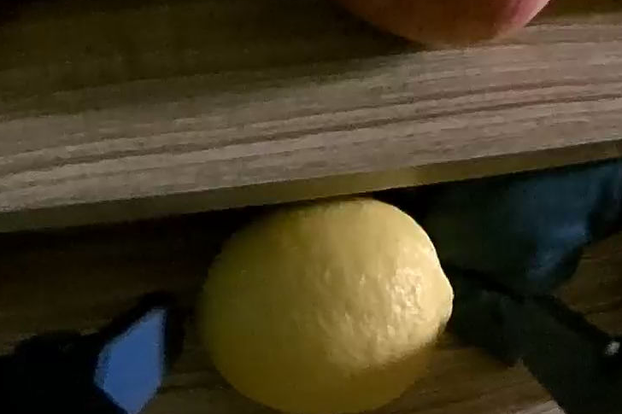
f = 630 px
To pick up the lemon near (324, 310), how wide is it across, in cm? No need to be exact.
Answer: Approximately 6 cm
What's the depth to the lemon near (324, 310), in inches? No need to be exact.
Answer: Approximately 5 in
